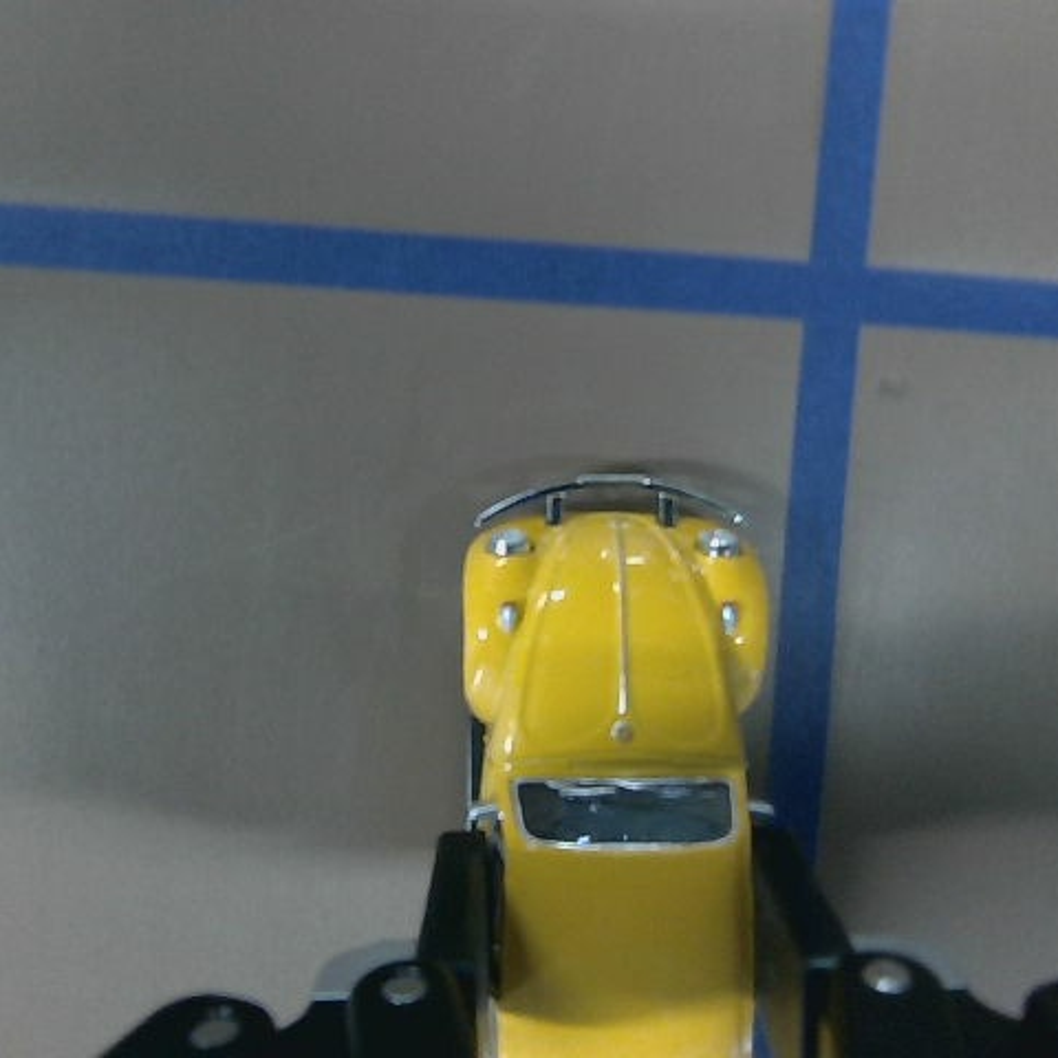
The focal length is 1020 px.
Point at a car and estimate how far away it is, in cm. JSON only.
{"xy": [618, 616], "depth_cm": 14.2}
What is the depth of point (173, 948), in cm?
17.6
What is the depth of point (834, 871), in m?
0.18
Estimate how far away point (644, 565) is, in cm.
14.5
